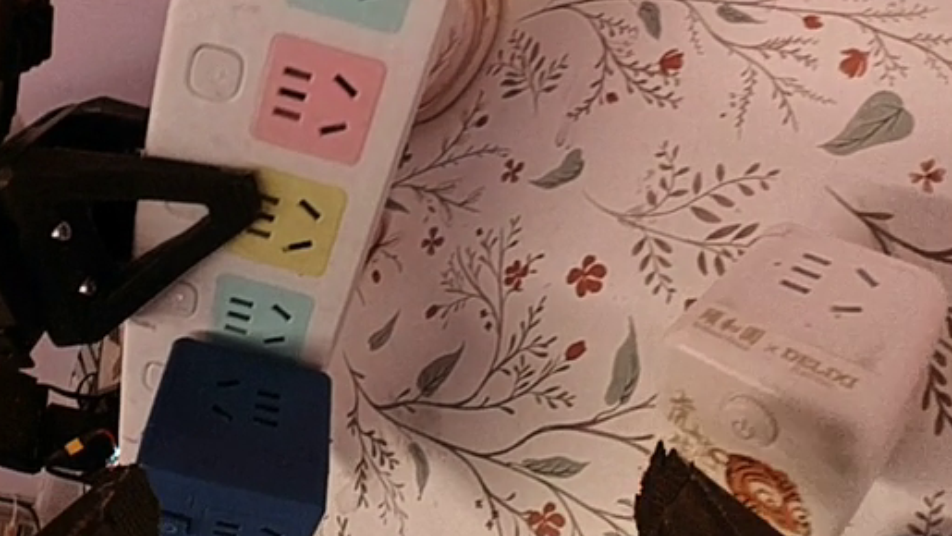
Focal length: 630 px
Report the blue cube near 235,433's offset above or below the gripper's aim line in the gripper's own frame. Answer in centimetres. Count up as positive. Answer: -6.2
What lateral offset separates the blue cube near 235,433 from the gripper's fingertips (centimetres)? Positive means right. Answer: -4.9
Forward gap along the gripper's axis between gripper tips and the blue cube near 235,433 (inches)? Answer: 2.7
